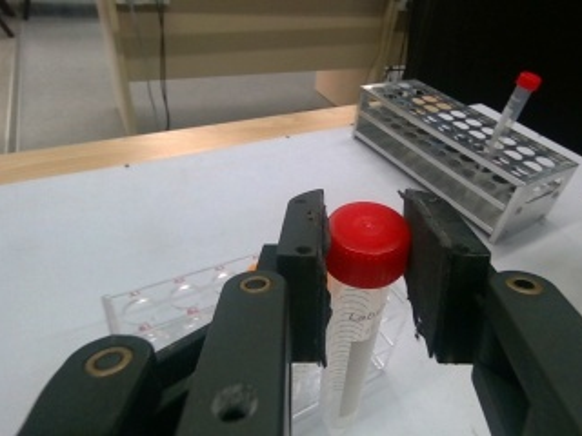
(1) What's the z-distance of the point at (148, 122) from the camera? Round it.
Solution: 1.79 m.
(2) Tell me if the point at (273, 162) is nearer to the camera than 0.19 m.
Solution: No.
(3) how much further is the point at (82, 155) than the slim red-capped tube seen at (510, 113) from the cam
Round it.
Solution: 0.08 m.
